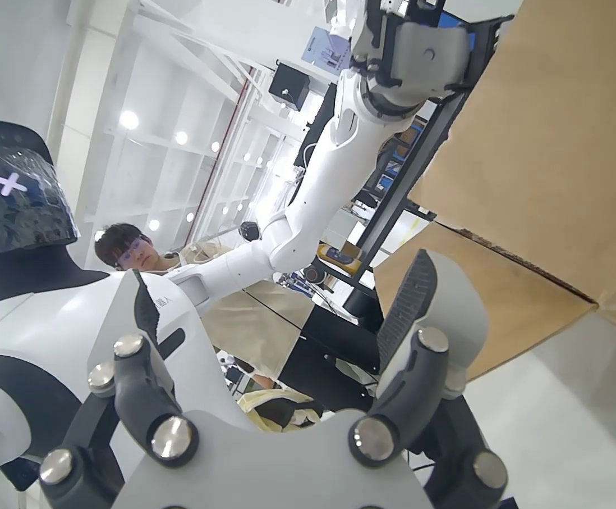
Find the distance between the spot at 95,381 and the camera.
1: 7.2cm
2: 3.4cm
1: 7.2cm
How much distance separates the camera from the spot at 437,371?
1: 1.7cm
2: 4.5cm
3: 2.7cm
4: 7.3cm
4: 7.3cm
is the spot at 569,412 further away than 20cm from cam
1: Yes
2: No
1: Yes
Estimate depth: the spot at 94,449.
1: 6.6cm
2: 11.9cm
1: 6.6cm
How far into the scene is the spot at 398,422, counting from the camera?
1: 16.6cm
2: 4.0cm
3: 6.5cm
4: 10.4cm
3: 6.5cm
